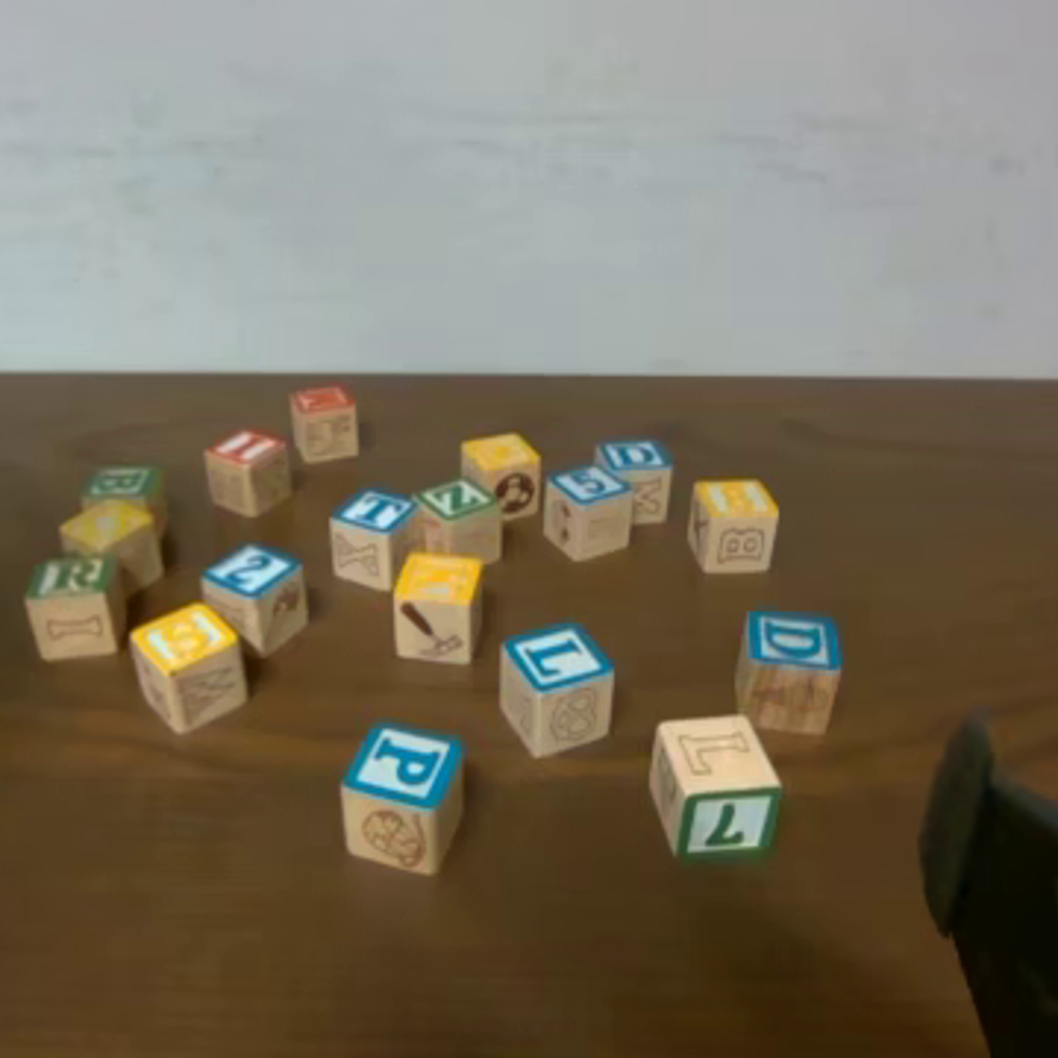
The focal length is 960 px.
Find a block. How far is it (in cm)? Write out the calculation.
Position in the image: (401, 792)
Opposite edges: (389, 864), (415, 731)
Size in the image = √((415 - 389)² + (864 - 731)²) = 136 px
True size ≈ 4.1 cm
Depth = focal length · true size / size in the image = 960 · 4.1 / 136 = 28.9 cm
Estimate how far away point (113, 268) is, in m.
0.601
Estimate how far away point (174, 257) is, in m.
0.596
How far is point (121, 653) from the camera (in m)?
0.387
